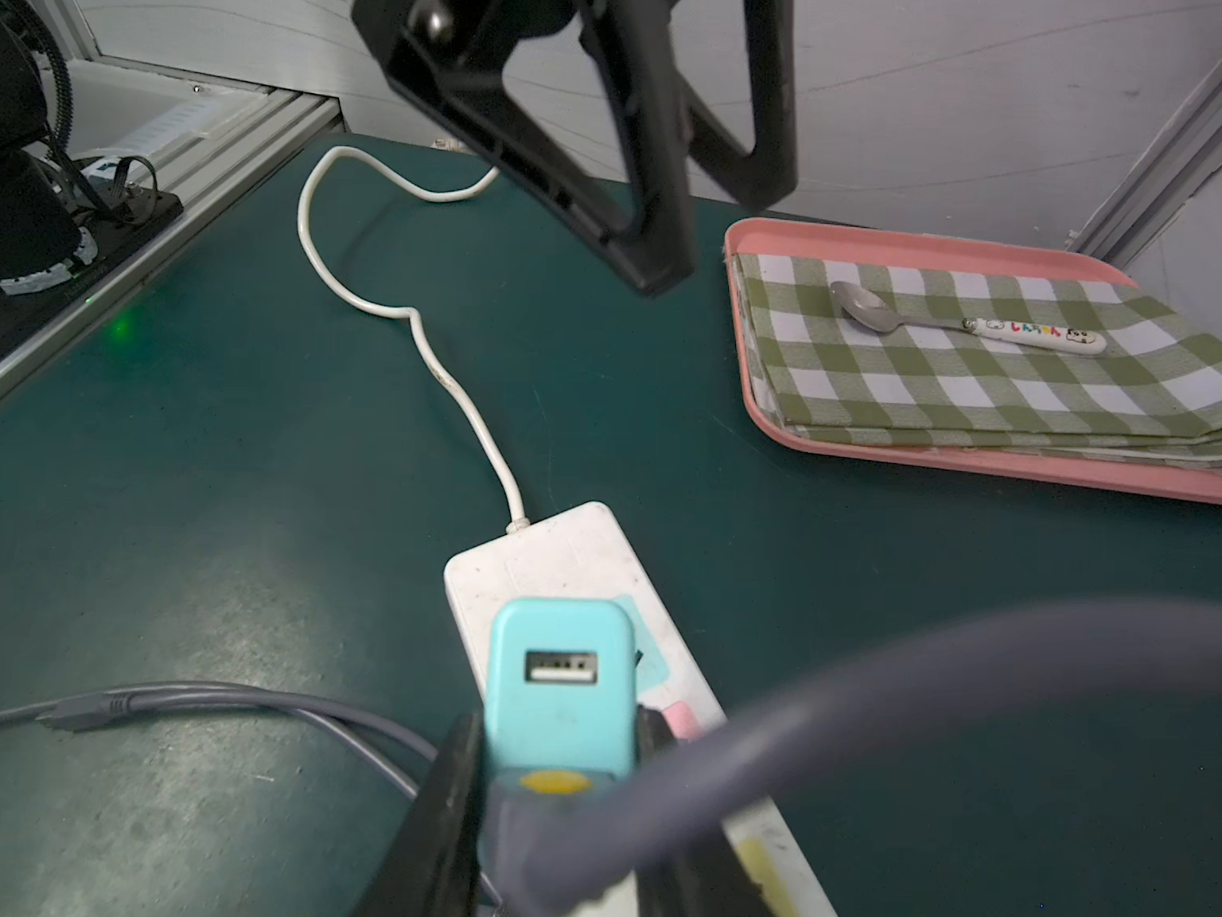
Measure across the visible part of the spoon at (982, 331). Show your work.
Real span ~ 18.5 cm
Edge pixels: (833, 301), (1091, 354)
Span in pixels = sqrt((1091 - 833)**2 + (354 - 301)**2) = 263 px
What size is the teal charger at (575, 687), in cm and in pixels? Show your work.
Real span ~ 2.3 cm
Edge pixels: (487, 686), (635, 688)
Span in pixels = sqrt((635 - 487)**2 + (688 - 686)**2) = 148 px
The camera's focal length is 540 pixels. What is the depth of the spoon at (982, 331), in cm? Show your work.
Depth = focal length * real span / span in pixels = 540 * 18.5 / 263 = 38.0 cm
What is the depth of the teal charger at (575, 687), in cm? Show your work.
Depth = focal length * real span / span in pixels = 540 * 2.3 / 148 = 8.4 cm
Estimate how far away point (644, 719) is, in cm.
8.6
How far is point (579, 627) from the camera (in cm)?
8.4
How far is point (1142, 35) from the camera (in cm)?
39.2
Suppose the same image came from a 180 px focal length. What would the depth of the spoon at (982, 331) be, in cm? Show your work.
Depth = focal length * real span / span in pixels = 180 * 18.5 / 263 = 12.7 cm
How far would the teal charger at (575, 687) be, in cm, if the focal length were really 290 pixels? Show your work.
Depth = focal length * real span / span in pixels = 290 * 2.3 / 148 = 4.5 cm
